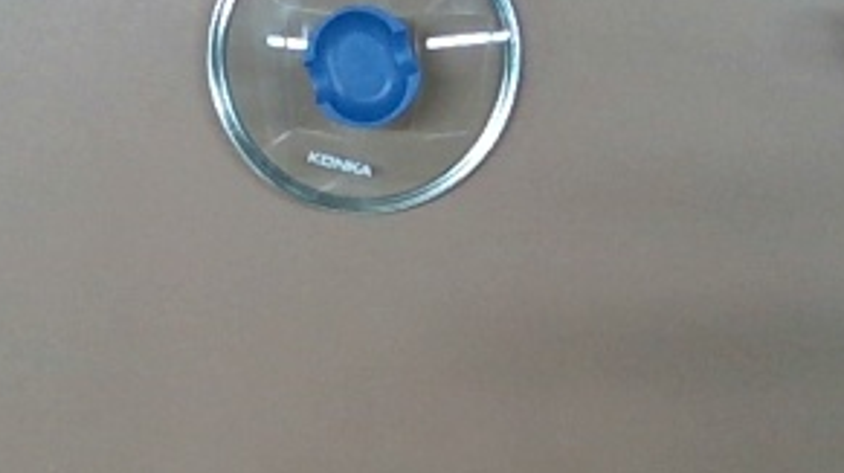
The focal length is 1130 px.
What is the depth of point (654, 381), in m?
0.660
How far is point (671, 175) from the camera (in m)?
0.637
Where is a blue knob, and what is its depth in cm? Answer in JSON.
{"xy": [361, 53], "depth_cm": 57.6}
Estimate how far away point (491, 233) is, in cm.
64.7
